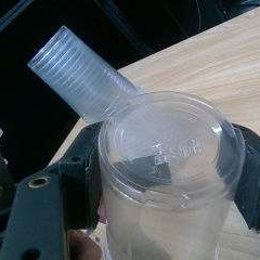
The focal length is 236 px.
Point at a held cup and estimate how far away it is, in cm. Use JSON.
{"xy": [84, 81], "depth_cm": 20.9}
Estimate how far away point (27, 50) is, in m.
1.221
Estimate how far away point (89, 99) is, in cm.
21.5
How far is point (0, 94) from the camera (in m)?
1.162
